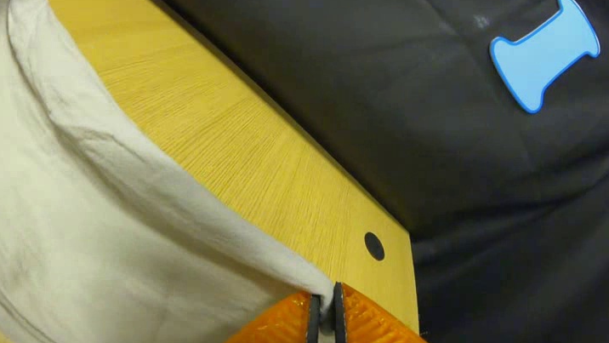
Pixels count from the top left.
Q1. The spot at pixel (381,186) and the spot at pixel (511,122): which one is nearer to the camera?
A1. the spot at pixel (511,122)

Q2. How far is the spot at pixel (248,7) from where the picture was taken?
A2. 340 millimeters

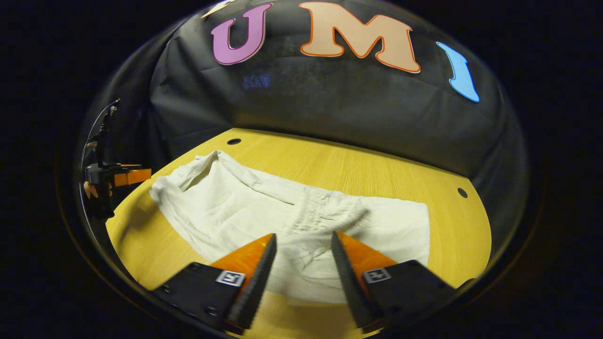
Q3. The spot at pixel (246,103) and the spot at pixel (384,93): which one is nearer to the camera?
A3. the spot at pixel (384,93)

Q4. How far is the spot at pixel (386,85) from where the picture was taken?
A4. 346 millimeters

